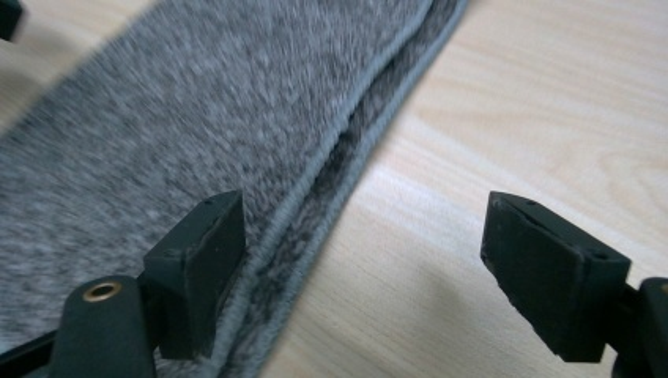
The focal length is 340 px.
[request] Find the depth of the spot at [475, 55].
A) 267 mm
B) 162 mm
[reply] B)
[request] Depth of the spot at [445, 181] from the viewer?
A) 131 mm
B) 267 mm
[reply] A)
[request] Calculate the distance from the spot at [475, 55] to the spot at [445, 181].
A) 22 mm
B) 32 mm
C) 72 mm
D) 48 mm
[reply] C)
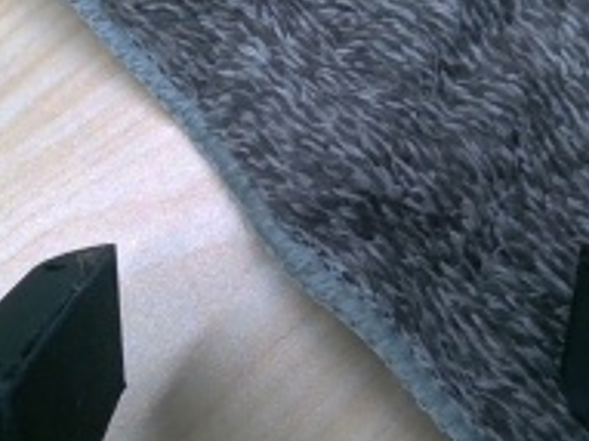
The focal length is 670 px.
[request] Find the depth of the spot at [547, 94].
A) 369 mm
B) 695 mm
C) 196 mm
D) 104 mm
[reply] D)
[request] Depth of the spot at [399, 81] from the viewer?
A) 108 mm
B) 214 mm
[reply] A)
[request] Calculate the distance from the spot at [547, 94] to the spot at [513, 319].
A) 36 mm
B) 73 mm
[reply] A)
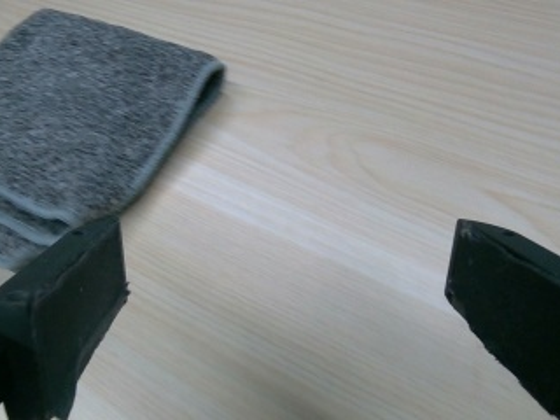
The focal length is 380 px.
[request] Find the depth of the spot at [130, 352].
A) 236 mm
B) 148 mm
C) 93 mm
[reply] B)
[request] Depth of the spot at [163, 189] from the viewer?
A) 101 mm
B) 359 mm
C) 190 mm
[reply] C)
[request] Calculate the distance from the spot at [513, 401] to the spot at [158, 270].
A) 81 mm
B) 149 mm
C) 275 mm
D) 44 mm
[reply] B)
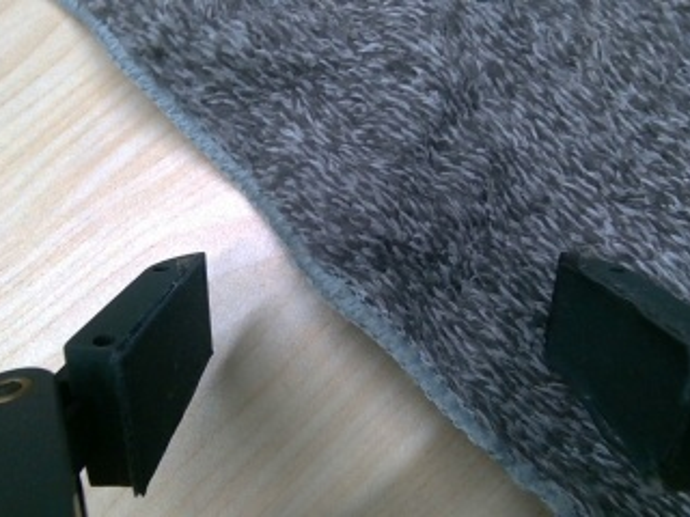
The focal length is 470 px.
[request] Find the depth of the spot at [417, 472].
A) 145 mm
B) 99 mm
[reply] B)
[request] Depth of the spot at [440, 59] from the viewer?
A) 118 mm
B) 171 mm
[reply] A)
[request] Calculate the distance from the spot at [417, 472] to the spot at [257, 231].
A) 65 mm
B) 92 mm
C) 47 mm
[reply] A)
